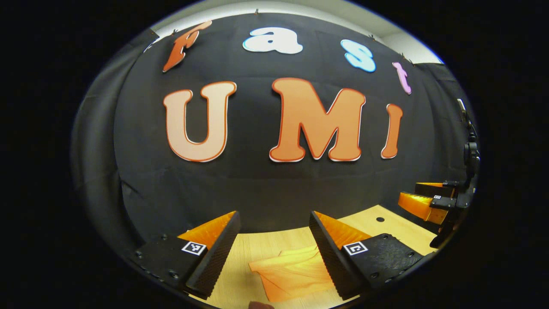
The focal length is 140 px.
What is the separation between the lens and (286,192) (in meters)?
0.526

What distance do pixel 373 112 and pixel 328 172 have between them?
0.383 m

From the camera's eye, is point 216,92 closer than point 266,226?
Yes

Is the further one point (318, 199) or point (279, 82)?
point (318, 199)

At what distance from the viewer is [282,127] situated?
1.505 ft

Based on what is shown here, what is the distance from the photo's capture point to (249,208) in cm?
51.7

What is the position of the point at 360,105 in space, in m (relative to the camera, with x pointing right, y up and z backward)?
(0.352, 0.239, -0.447)

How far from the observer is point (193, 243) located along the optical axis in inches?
2.47

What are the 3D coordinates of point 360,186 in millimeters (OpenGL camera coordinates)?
(425, -170, -570)

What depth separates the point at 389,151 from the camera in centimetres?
54.2

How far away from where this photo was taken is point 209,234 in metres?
0.084

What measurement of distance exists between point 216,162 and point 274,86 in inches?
14.78

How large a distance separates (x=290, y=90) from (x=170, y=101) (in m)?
0.480

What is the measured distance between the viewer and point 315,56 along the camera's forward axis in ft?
1.390

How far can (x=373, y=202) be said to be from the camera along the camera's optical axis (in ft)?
2.078

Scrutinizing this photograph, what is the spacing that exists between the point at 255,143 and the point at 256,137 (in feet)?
0.079

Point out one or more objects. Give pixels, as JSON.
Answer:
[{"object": "wooden table", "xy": [386, 228]}, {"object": "orange shirt", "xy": [292, 272]}]
